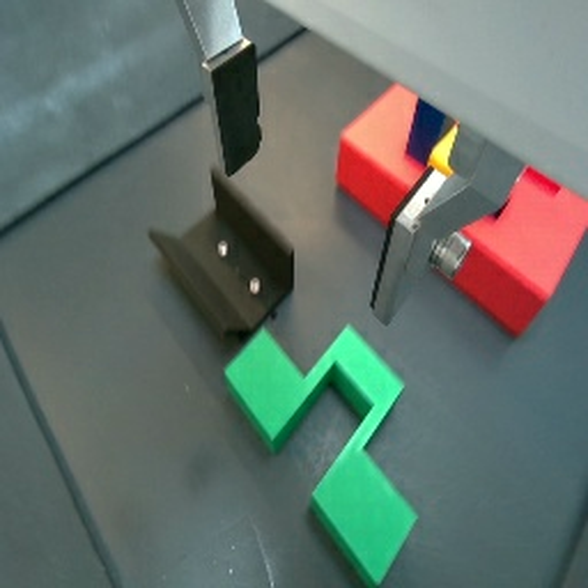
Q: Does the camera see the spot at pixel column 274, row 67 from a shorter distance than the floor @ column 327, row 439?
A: nope
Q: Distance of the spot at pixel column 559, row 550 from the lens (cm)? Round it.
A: 27
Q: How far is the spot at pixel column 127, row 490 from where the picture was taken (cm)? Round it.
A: 28
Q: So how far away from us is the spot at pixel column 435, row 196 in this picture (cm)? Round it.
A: 11
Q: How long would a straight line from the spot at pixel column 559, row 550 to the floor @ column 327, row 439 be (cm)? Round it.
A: 18
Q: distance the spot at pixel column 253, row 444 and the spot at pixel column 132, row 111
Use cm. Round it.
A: 35
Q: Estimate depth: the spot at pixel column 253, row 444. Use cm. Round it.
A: 30
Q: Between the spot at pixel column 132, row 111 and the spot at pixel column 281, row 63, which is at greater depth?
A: spot at pixel column 281, row 63
